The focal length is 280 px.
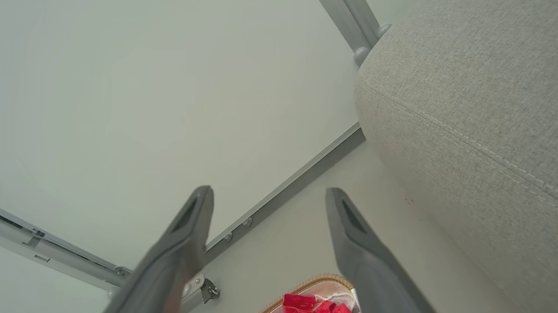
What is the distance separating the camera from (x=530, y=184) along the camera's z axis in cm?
19.7

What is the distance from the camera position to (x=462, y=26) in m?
0.305

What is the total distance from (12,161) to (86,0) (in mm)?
460

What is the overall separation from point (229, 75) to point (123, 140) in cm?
32.4

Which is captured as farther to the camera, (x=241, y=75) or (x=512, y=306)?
(x=241, y=75)

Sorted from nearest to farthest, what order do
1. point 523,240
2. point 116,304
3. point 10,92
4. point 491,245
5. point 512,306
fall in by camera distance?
1. point 116,304
2. point 523,240
3. point 491,245
4. point 512,306
5. point 10,92

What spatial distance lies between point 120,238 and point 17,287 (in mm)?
297

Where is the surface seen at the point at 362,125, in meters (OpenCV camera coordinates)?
(0.136, -0.050, 0.485)

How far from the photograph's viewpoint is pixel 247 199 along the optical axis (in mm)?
876

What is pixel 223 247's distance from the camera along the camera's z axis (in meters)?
1.009

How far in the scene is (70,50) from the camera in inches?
23.85

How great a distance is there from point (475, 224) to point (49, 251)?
1.011 m

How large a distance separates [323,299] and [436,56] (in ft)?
1.346

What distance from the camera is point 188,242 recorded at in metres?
0.081

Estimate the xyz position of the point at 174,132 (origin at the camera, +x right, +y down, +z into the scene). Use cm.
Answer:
(-27.3, -6.3, 73.9)

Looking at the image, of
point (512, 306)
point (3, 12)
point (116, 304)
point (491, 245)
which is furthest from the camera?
point (3, 12)

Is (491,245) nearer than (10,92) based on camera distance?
Yes

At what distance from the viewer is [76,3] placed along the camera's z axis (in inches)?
22.47

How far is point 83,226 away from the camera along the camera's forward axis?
32.26 inches

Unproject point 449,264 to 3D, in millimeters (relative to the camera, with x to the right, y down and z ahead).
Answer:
(307, 193, 501)

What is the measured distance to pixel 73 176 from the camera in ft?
2.428

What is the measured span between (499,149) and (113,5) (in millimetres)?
696

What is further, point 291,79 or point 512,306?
point 291,79
